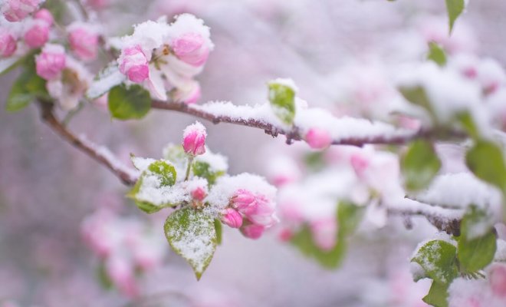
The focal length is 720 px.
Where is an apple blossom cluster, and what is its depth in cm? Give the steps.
Location: (202, 197)
Edges: (133, 159), (263, 231)
Size in pixels = sqrt((263 - 133)^2 + (231 - 159)^2) = 149 px
True size: about 8.0 cm
Distance from the camera = focal length * true size / size in pixels = 720 * 8.0 / 149 = 38.7 cm
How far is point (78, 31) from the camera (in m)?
0.457
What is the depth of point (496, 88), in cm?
53.2
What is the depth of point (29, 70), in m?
0.461
